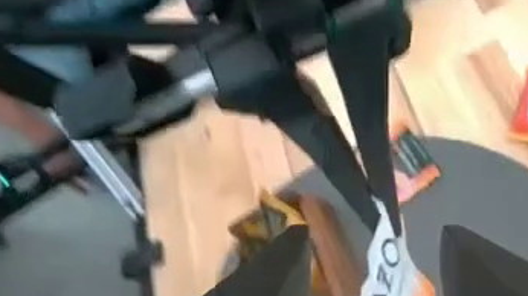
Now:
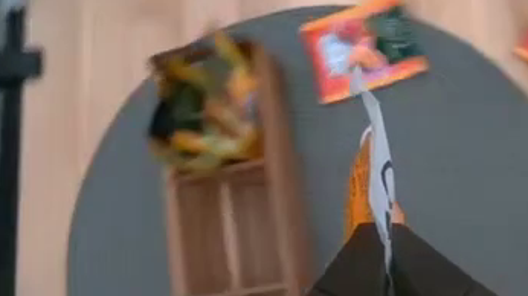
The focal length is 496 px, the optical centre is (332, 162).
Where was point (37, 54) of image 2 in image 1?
[158, 244]
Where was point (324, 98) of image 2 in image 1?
hidden
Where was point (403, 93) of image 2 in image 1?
[427, 199]
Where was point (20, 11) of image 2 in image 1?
[142, 218]
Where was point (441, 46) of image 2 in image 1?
[448, 152]
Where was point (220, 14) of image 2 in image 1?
[277, 177]
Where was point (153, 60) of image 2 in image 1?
[231, 229]
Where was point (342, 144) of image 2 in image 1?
hidden
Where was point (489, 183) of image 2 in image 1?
[520, 253]
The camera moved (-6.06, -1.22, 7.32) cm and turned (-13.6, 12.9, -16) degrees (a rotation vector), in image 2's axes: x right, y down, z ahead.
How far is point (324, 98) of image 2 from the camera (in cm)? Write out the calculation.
In image 1: hidden, so can't triangulate
Depth: about 35.9 cm
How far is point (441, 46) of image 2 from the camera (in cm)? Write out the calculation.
In image 1: (448, 152)
Lens distortion: small
Without the rotation = (448, 152) rotated by (13.6, -12.9, 16) degrees = (352, 52)
Disparity in x = 352 - 441 = -89 px
Pixels from centre = 352 - 332 = 20 px
Depth = (focal length * move right - pixels from centre * move ahead) / disparity = (496 * (-6.06) - 20 * 7.32) / (-89) = (-3005.76 - 146.4) / (-89) = -3152.16 / (-89) = 35.4 cm
